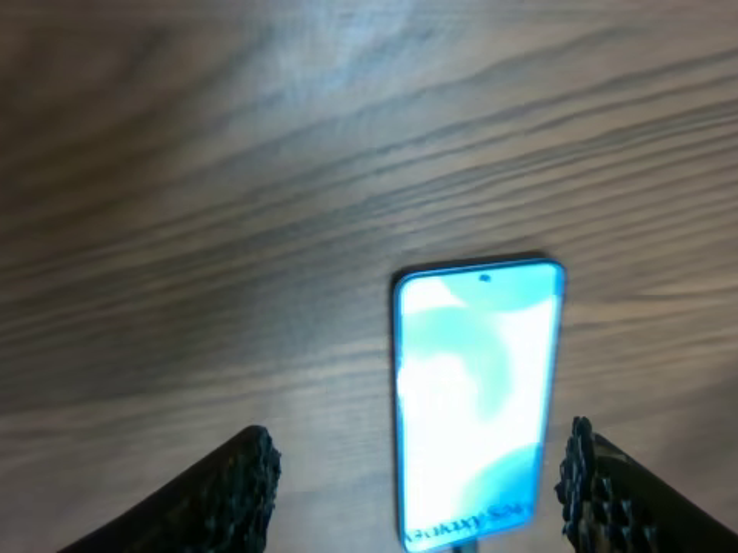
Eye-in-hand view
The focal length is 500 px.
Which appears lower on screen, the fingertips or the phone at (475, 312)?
the fingertips
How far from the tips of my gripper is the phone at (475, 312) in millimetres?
118
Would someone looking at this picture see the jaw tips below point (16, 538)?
no
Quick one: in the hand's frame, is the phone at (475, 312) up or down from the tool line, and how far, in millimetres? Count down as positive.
33
